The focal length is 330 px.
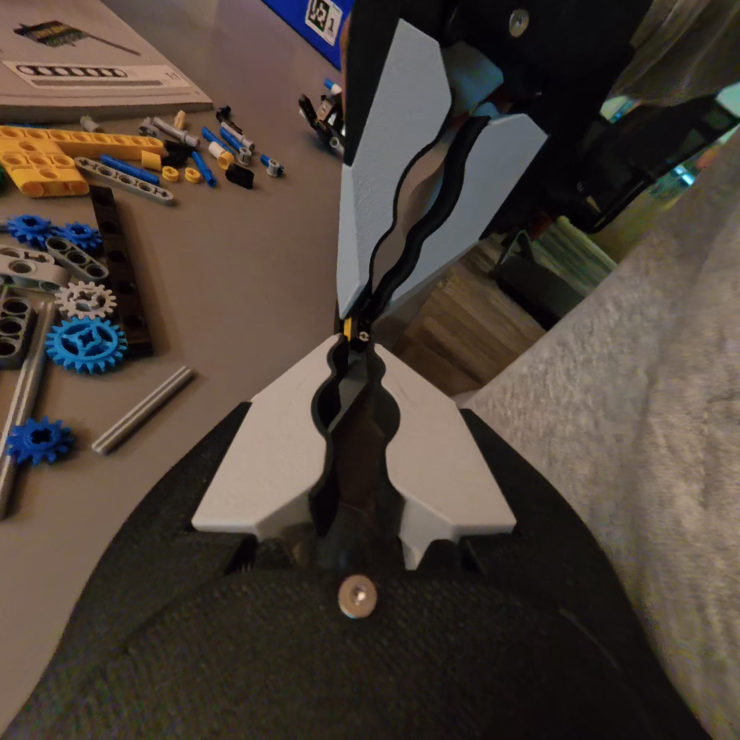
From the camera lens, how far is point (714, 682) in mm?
73

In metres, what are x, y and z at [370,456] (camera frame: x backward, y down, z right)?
(-0.154, 0.041, 0.000)

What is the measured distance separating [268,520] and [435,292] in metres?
1.756

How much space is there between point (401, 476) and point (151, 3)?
1.315 ft

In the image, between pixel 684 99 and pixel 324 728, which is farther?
pixel 684 99

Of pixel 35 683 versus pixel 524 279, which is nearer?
pixel 35 683

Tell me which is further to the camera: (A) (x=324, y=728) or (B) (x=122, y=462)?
(B) (x=122, y=462)

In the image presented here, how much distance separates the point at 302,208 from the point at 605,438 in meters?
0.212

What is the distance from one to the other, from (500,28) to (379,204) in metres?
0.059

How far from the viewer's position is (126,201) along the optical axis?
0.154 metres

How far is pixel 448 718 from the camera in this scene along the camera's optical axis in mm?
39

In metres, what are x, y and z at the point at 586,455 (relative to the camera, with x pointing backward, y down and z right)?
(-0.121, 0.031, 0.079)

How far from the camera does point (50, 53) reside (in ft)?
0.557

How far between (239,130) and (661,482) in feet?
0.946

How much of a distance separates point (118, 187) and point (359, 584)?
19.9 centimetres

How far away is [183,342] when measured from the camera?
0.133 m

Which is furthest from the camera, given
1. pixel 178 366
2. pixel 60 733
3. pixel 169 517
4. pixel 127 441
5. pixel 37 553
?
pixel 178 366

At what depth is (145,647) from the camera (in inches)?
1.72

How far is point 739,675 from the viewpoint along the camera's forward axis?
7.1 centimetres

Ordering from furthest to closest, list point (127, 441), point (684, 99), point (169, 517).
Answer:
point (684, 99) → point (127, 441) → point (169, 517)

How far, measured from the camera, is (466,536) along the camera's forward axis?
63mm

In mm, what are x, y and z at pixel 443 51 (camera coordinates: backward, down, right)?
(-121, -116, 26)

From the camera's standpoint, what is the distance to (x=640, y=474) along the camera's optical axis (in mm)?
101
